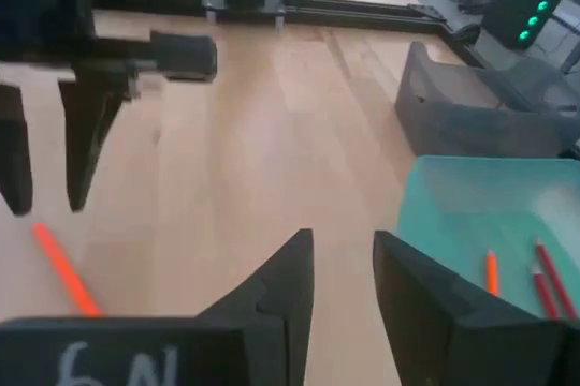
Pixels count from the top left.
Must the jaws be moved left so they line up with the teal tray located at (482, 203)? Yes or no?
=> No.
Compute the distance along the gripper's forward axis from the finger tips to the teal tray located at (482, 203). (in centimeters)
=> 22.6 cm from the fingertips.
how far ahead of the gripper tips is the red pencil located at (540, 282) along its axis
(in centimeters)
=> The red pencil located at (540, 282): 16.2 cm.
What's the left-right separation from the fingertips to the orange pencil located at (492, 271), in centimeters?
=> Best guess: 14.5 cm to the right.
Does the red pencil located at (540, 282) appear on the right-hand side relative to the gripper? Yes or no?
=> Yes.
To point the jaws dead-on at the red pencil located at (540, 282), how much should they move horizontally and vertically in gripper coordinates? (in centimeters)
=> Shift 19.0 cm to the right and 12.8 cm down.
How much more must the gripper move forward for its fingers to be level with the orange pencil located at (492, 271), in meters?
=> 0.163 m from the fingertips.
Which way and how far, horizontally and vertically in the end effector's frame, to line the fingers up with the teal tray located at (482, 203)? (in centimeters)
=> The alignment correction needed for the teal tray located at (482, 203) in the gripper frame is 15.8 cm to the right and 7.9 cm down.
